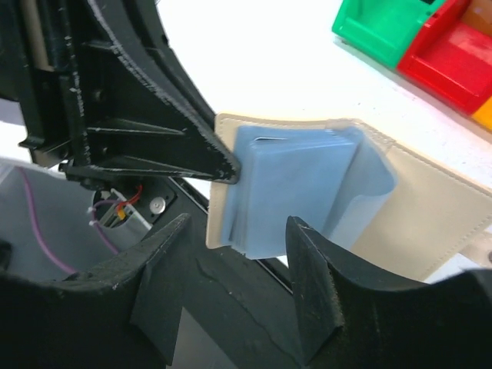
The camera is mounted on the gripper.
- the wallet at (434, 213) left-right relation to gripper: right
